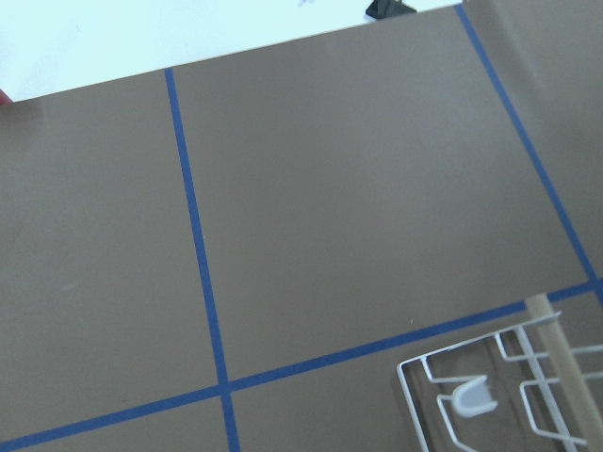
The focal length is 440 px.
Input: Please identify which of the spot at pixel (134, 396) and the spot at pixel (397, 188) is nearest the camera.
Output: The spot at pixel (134, 396)
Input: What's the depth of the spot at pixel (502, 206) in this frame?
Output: 49.9 cm
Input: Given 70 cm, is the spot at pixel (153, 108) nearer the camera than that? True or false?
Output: True
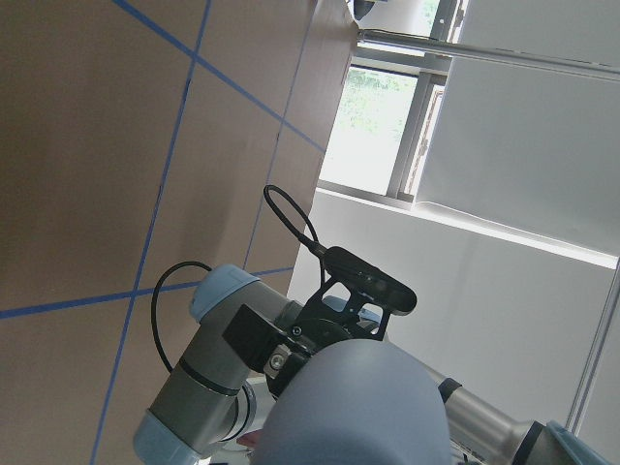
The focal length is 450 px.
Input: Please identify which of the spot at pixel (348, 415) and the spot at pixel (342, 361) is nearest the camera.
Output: The spot at pixel (348, 415)
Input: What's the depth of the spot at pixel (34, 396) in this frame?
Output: 60.1 cm
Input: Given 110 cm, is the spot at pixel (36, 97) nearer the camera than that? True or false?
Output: True
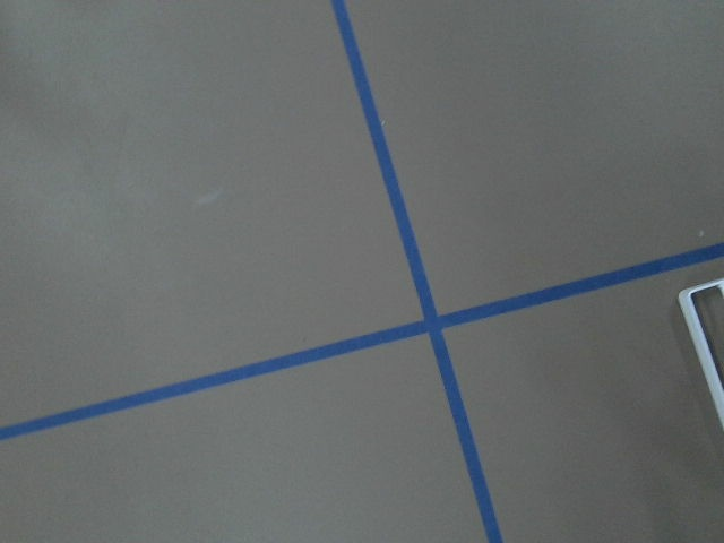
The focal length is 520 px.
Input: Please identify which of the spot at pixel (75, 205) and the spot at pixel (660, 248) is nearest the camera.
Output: The spot at pixel (660, 248)
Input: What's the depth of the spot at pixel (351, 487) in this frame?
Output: 39.4 cm
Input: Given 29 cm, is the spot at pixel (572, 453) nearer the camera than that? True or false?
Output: False
